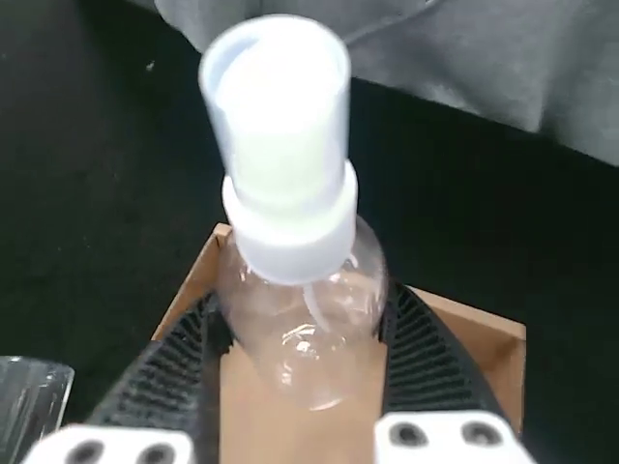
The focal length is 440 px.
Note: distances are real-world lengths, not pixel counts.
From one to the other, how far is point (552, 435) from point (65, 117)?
1.237 ft

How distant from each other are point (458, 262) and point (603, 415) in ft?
0.353

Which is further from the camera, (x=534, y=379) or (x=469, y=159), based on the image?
(x=469, y=159)

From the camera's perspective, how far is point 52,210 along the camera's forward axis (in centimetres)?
29.3

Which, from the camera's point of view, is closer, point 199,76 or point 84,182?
point 84,182

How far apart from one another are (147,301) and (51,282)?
6.1cm

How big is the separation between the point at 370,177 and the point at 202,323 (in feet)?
0.706

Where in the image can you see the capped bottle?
(299, 353)

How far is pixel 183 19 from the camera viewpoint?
1.124ft

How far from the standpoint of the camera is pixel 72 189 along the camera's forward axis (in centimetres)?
30.1

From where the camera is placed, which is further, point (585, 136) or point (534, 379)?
point (585, 136)

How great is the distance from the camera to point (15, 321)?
256mm

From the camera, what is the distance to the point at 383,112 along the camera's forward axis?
335 millimetres

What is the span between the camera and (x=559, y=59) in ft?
0.955

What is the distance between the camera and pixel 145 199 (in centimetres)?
29.7

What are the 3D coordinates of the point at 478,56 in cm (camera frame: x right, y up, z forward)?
(11.7, 11.5, 29.7)

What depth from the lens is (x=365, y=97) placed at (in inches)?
13.52

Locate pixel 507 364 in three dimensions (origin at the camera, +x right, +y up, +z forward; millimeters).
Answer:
(94, -63, 203)
